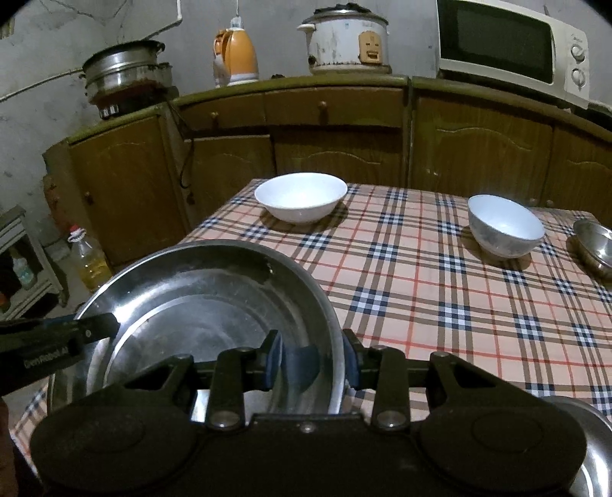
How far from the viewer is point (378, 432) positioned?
0.052 meters

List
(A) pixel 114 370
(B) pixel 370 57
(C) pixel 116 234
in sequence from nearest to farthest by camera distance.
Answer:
(A) pixel 114 370 → (B) pixel 370 57 → (C) pixel 116 234

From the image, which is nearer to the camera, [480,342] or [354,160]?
[480,342]

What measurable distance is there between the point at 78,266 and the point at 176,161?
23.68 inches

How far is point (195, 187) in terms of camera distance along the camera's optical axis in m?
1.001

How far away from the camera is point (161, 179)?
0.938 metres

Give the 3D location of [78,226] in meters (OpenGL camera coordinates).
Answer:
(-0.932, 0.165, -0.877)

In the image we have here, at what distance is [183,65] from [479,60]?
1454 millimetres

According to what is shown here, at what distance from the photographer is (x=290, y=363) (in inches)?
6.35

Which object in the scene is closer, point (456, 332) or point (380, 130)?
point (456, 332)

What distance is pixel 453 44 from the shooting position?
49.6cm

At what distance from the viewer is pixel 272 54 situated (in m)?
1.039

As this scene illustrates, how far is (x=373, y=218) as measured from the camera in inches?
18.91

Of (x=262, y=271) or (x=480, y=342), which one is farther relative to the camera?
(x=480, y=342)

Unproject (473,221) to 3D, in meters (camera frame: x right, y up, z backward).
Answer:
(0.236, 0.064, -0.351)

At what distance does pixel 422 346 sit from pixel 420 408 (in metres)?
0.072

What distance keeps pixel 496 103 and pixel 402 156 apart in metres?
0.298

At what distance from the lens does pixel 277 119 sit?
2.375 ft

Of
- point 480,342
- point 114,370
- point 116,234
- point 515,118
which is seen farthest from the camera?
point 116,234

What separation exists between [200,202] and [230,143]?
298 millimetres

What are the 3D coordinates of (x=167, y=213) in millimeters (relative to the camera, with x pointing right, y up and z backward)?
(-553, 213, -1016)

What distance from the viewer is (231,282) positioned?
0.679ft

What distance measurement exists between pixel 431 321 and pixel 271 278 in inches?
7.76
